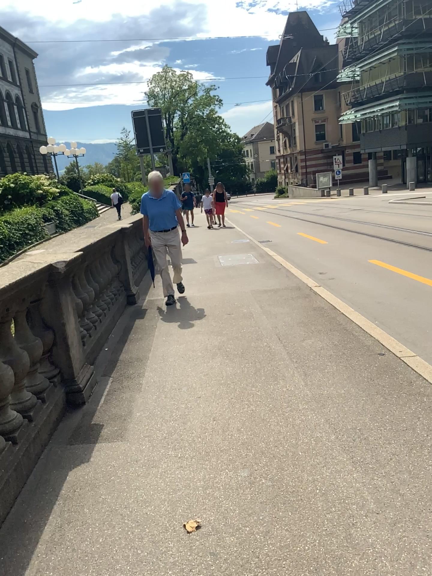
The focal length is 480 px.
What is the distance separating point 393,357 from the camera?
147 inches

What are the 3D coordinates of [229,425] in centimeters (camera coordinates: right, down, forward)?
(9, 89, 296)

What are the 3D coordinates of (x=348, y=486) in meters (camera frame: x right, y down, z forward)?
(0.64, 0.97, 2.29)

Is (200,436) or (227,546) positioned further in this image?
(200,436)

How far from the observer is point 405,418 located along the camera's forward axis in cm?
284

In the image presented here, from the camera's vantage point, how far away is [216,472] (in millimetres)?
2479

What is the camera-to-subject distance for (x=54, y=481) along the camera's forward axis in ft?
8.16

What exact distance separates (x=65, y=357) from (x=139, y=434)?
91cm

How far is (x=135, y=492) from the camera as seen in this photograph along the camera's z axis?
2350 mm

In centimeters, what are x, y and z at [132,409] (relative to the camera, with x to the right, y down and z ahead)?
(-56, 87, 327)

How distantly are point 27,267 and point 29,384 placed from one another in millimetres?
702

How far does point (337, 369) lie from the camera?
3.68m

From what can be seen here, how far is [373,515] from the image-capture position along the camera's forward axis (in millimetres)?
2080

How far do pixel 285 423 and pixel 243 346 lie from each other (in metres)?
1.45

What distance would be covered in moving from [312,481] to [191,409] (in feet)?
3.55

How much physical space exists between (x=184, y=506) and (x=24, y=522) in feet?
2.39

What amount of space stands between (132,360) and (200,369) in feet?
2.23

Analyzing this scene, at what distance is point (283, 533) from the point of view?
2.02 meters

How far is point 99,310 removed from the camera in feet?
16.1
